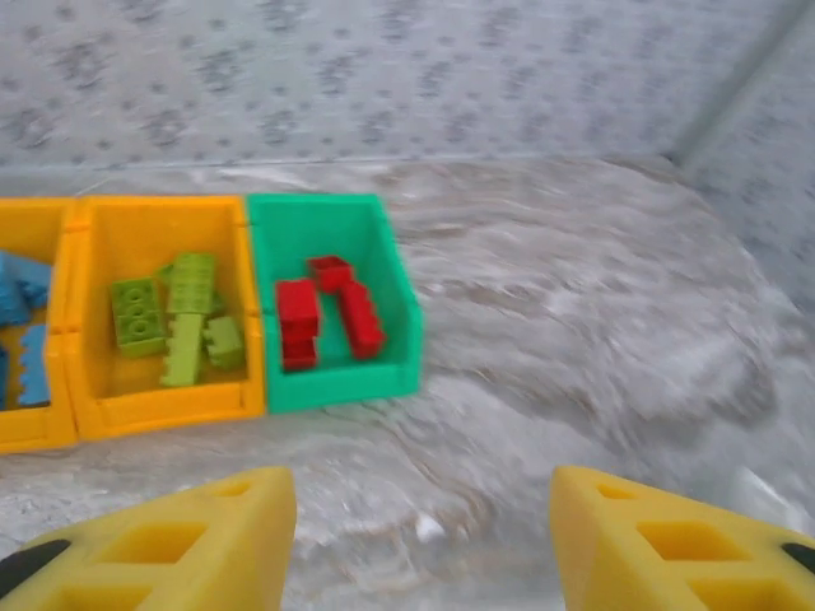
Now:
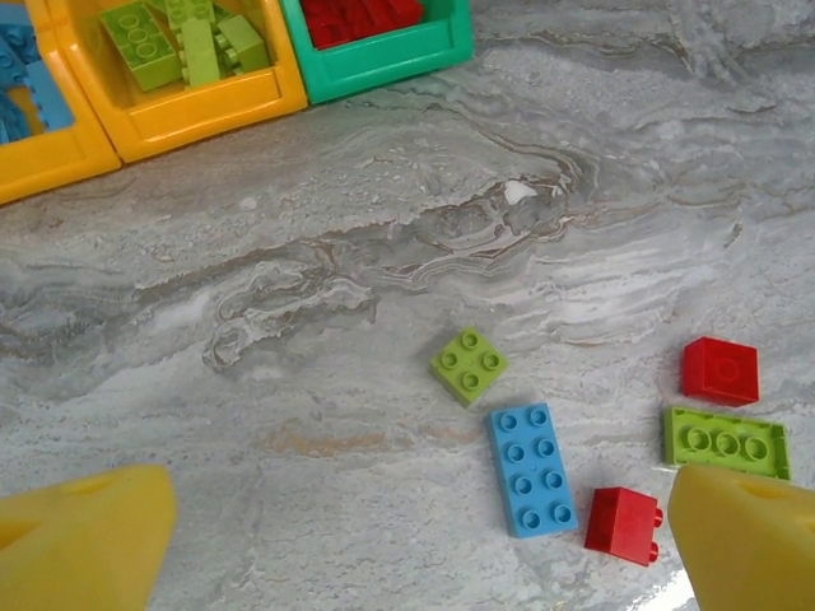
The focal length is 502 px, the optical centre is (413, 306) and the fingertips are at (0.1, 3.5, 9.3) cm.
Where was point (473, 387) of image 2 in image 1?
out of view
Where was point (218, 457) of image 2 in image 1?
out of view
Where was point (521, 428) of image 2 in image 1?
out of view
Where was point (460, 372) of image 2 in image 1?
out of view
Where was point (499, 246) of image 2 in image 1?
[401, 587]
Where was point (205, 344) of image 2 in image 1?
out of view
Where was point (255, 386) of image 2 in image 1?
out of view
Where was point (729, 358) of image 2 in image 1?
out of view
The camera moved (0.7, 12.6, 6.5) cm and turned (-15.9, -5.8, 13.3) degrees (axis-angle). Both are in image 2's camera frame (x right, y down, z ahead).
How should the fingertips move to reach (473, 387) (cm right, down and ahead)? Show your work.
In image 1: out of view, so can't triangulate
Depth by eye ≈ 26.5 cm
Right of the camera = (x − centre x) × depth ÷ focal length = (473 − 413) × 26.5 ÷ 502 = 3.2 cm
Down from the camera = (y − centre y) × depth ÷ focal length = (387 − 306) × 26.5 ÷ 502 = 4.3 cm
Offset = (right, down, depth) − fingertips = (3.2, 4.3, 26.5) − (0.1, 3.5, 9.3) = (3.1, 0.8, 17.2) cm
Between the fingers? no
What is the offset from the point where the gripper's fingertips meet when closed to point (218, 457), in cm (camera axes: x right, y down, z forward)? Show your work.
In image 1: out of view, so can't triangulate
Depth by eye ≈ 26.8 cm
Right of the camera ≈ -10.5 cm
Down from the camera ≈ 8.2 cm
Offset = (right, down, depth) − fingertips = (-10.5, 8.2, 26.8) − (0.1, 3.5, 9.3) = (-10.6, 4.7, 17.5) cm
Between the fingers? no
